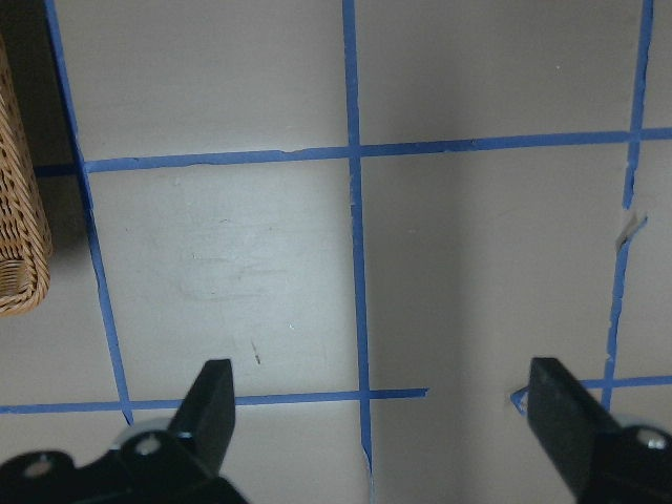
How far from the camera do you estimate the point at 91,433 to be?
499mm

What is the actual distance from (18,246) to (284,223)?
0.746 ft

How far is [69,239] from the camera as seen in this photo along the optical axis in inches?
17.40

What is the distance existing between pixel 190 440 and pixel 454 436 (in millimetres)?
442

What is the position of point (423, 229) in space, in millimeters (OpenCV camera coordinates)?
(70, -19, 438)

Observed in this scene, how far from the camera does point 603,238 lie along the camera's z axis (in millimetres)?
440

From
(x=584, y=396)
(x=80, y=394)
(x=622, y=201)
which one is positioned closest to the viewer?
(x=584, y=396)

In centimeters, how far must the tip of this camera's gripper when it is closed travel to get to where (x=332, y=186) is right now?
28.6

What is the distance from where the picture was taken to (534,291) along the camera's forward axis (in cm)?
45.4

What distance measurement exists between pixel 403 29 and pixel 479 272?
0.716ft

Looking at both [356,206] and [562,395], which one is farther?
[356,206]

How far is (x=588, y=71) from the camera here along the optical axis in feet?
1.314

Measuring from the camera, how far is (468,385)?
0.482 metres

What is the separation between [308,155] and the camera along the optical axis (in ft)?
1.380

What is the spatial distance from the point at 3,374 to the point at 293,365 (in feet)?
0.937

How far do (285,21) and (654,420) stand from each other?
51.4cm

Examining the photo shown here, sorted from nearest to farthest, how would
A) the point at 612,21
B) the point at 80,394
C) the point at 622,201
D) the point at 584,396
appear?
the point at 584,396 → the point at 612,21 → the point at 622,201 → the point at 80,394

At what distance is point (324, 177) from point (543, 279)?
0.722ft

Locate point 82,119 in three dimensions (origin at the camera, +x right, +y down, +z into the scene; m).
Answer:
(-0.221, -0.110, 0.412)

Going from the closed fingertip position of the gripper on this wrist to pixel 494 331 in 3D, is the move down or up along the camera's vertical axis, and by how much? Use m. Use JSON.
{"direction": "down", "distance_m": 0.038}

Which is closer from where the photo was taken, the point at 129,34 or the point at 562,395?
the point at 562,395

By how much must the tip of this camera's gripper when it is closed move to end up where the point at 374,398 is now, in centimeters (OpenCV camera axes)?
(1.8, 10.8, 32.8)

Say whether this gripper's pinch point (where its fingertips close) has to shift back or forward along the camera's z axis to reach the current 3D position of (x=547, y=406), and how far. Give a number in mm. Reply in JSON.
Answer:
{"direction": "back", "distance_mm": 29}

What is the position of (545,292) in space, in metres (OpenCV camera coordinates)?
(0.186, 0.039, 0.454)

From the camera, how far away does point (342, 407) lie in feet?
1.606

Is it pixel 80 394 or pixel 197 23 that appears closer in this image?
pixel 197 23

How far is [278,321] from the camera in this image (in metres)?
0.464
